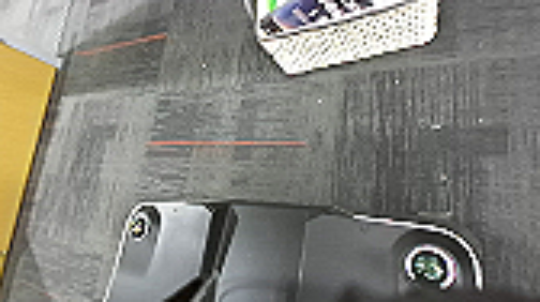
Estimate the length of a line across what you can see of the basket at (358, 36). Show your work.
Actual span ~ 40.9 cm
Opposite edges: (258, 36), (432, 36)
Apparent span = 432 - 258 = 174 px
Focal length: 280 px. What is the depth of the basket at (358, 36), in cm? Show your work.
Depth = focal length * actual span / apparent span = 280 * 40.9 / 174 = 65.8 cm
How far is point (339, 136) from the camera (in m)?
0.74
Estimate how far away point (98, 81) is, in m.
1.27
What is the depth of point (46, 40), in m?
1.60
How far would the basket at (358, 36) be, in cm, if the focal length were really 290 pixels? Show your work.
Depth = focal length * actual span / apparent span = 290 * 40.9 / 174 = 68.2 cm
